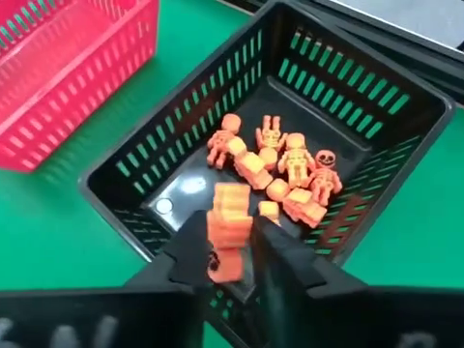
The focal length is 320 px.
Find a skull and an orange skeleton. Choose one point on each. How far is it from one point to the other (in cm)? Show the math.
Skull: pixel (326, 156), depth ~ 18.4 cm
Orange skeleton: pixel (296, 162), depth ~ 18.0 cm
Difference across the image ~ 1.9 cm
Depth difference = 18.4 - 18.0 = 0.4 cm
Total distance = sqrt(difference across the image**2 + depth difference**2) = sqrt(1.9**2 + 0.4**2) = 1.9 cm
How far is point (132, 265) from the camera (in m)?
0.18
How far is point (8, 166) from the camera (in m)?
0.18
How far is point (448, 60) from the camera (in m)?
0.20
